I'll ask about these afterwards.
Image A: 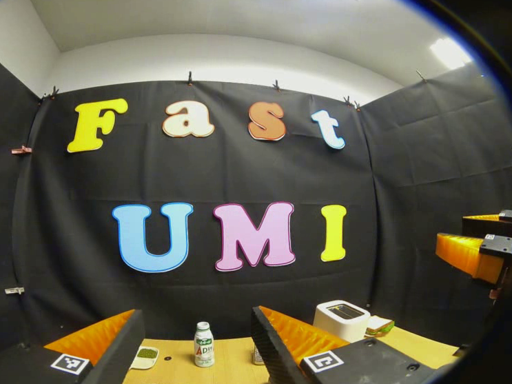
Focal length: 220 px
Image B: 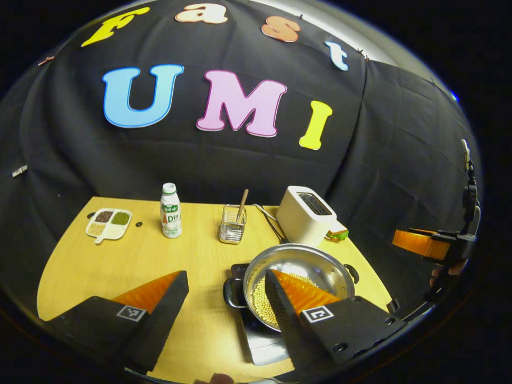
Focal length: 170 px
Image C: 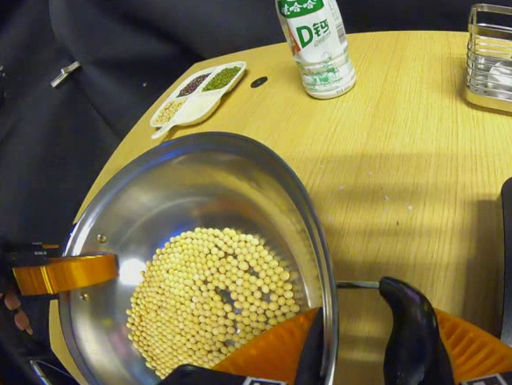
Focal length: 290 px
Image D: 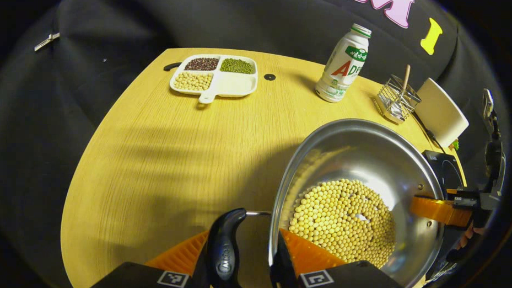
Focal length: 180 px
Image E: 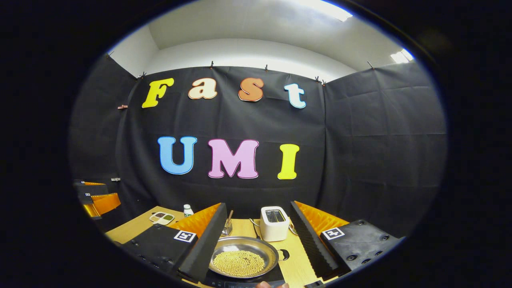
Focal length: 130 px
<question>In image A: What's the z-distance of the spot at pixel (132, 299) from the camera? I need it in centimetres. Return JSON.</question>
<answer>{"value_cm": 68.5}</answer>
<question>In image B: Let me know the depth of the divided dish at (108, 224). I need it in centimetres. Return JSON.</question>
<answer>{"value_cm": 41.6}</answer>
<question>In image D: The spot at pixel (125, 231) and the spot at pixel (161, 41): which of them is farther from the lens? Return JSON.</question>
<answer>{"value": "spot at pixel (161, 41)"}</answer>
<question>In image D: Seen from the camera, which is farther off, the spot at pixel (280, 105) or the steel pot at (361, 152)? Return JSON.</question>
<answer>{"value": "spot at pixel (280, 105)"}</answer>
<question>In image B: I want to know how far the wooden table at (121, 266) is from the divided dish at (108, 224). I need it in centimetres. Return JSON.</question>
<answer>{"value_cm": 20.4}</answer>
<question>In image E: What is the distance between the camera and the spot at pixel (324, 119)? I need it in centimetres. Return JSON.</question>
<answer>{"value_cm": 114.2}</answer>
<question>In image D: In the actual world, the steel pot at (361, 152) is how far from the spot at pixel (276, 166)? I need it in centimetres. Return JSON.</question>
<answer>{"value_cm": 12.5}</answer>
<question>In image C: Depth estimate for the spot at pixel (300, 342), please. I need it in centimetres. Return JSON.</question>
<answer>{"value_cm": 10.3}</answer>
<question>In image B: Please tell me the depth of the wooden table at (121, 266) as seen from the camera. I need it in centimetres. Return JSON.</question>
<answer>{"value_cm": 32.1}</answer>
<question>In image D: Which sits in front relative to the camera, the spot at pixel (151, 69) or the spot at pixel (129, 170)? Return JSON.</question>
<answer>{"value": "spot at pixel (129, 170)"}</answer>
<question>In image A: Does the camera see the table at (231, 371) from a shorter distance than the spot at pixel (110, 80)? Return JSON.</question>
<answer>{"value": true}</answer>
